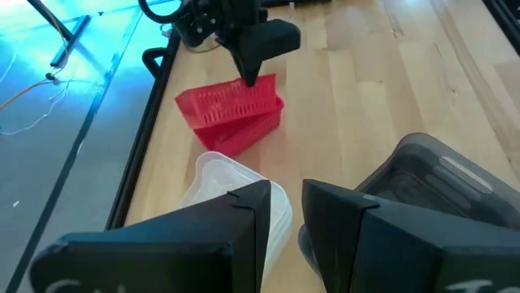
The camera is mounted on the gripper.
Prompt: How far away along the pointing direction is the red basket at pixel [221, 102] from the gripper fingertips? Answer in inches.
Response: Around 13.1 inches.

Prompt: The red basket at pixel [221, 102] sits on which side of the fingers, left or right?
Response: Left.

